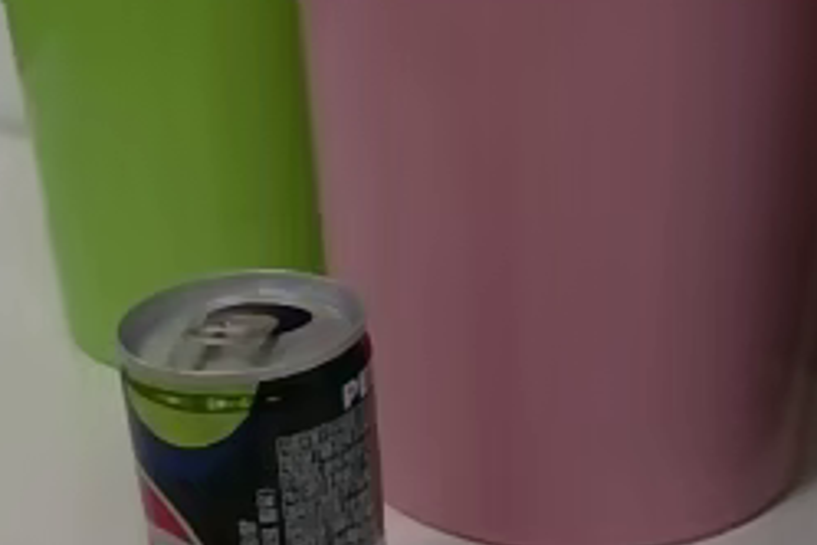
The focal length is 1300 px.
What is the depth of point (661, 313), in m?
0.327
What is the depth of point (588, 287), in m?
0.324
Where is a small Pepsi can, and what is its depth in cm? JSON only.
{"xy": [257, 457], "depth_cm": 25.2}
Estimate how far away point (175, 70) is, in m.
0.421
